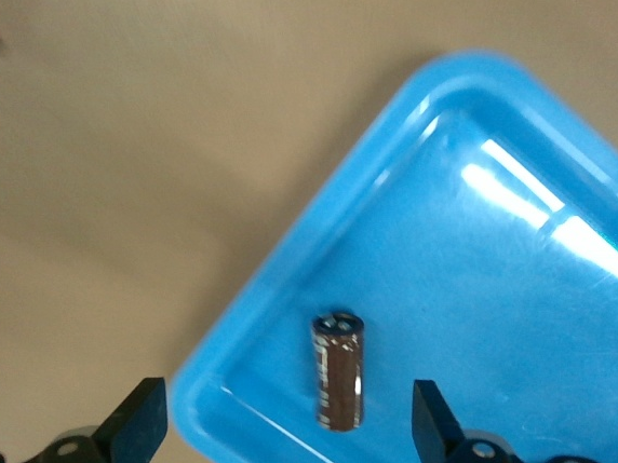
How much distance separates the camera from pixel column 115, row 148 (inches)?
About 9.2 in.

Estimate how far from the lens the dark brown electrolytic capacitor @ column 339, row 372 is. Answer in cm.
I'd say 22.0 cm.

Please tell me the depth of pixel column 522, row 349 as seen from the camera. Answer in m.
That's 0.238 m.

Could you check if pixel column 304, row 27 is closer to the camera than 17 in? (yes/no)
Yes

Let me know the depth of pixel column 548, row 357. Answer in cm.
About 23.8 cm.

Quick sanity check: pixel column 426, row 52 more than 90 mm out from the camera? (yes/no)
Yes

